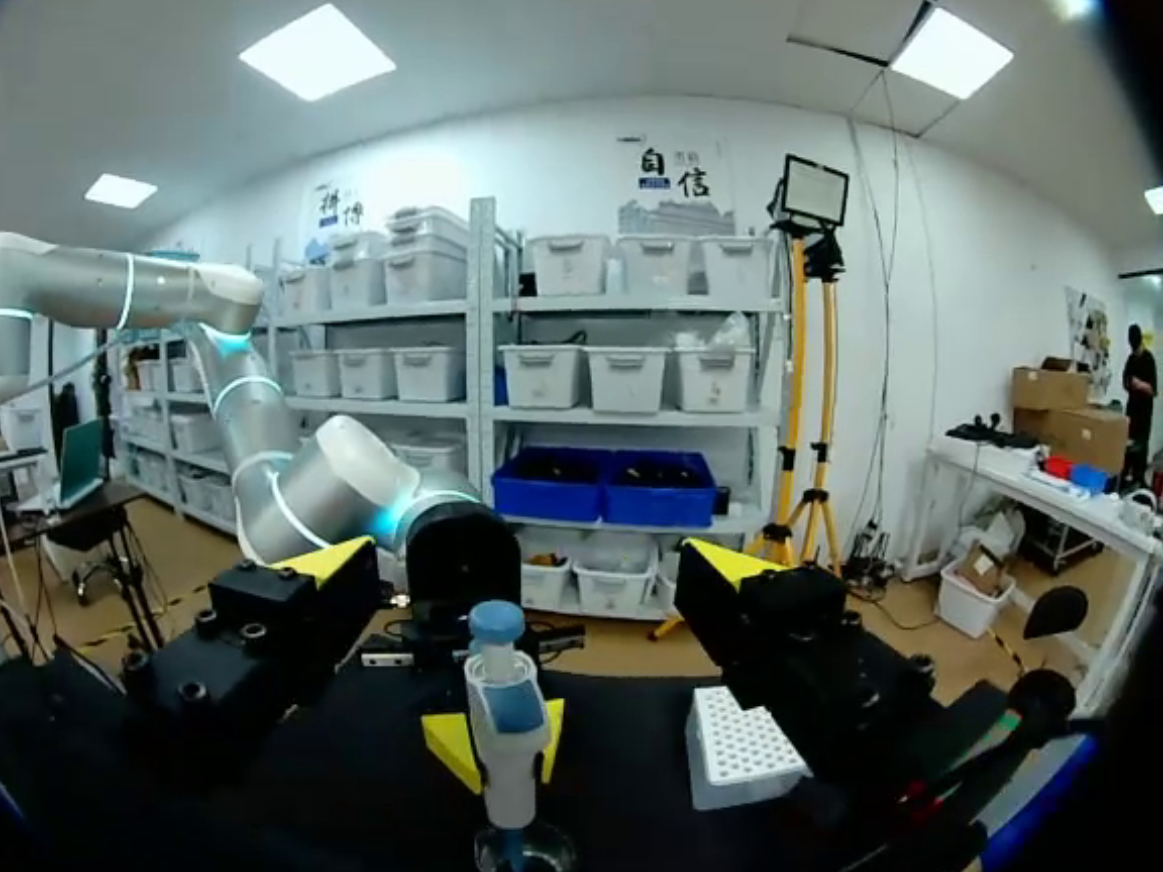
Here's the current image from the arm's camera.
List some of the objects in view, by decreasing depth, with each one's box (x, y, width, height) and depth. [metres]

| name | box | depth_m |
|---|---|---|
| white storage bin | [168, 357, 34, 37] | 2.219 |
| white storage bin | [170, 412, 50, 40] | 2.191 |
| white storage bin | [289, 351, 52, 47] | 1.913 |
| white storage bin | [281, 264, 50, 53] | 1.838 |
| white storage bin | [337, 349, 59, 51] | 1.829 |
| white storage bin | [388, 434, 78, 40] | 1.747 |
| white storage bin | [392, 345, 74, 57] | 1.739 |
| white storage bin | [384, 236, 82, 69] | 1.675 |
| blue storage bin | [493, 446, 121, 77] | 1.592 |
| white storage bin | [501, 345, 81, 63] | 1.542 |
| white storage bin | [527, 234, 83, 61] | 1.518 |
| white storage bin | [618, 236, 75, 61] | 1.481 |
| blue storage bin | [604, 452, 113, 75] | 1.477 |
| white storage bin | [586, 347, 82, 67] | 1.436 |
| white storage bin | [676, 347, 79, 65] | 1.391 |
| white storage bin | [699, 236, 72, 71] | 1.379 |

